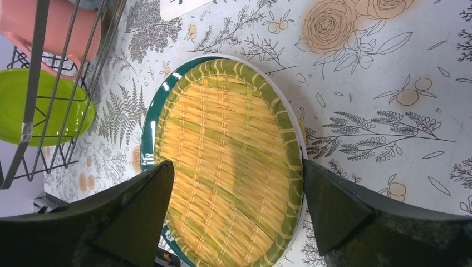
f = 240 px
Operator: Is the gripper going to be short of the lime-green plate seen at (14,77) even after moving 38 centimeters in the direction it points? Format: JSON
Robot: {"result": false}
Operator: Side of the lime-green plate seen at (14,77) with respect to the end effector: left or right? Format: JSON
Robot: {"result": "left"}
